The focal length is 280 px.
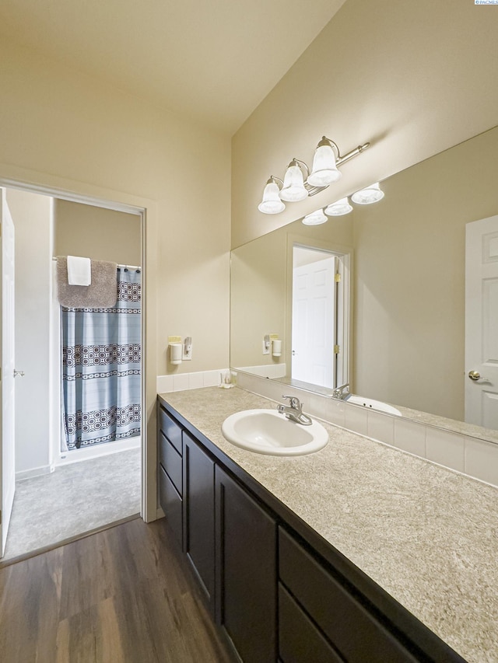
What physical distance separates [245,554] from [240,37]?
2.28 meters

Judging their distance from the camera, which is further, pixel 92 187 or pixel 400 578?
pixel 92 187

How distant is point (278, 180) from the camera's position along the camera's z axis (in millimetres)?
1645

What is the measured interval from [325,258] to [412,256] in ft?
1.42

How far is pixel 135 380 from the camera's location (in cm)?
308

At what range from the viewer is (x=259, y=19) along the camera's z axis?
136 cm

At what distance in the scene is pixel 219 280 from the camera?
214 cm

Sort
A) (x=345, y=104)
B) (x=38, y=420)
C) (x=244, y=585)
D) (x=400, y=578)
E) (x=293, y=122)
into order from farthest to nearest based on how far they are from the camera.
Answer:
(x=38, y=420) > (x=293, y=122) > (x=345, y=104) > (x=244, y=585) > (x=400, y=578)

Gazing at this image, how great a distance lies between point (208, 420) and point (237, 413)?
15 centimetres

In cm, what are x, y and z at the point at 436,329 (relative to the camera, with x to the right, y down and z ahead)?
(65, -1, 98)

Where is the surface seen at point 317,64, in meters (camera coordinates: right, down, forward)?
(0.35, -1.36, 1.43)

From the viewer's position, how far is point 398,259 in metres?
1.08

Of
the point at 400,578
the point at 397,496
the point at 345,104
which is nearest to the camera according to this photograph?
the point at 400,578

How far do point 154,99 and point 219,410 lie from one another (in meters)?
1.98

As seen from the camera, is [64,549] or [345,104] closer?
[345,104]

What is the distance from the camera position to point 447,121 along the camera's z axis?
95 cm

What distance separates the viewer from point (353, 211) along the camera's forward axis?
4.03ft

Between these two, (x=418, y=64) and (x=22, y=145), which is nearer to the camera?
(x=418, y=64)

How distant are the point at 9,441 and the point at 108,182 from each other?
5.87 ft

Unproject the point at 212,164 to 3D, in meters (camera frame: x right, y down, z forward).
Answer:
(-0.27, -1.24, 2.09)

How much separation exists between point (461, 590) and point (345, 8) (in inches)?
81.4

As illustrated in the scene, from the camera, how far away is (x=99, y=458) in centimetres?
282

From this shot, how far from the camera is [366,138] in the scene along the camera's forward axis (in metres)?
1.20
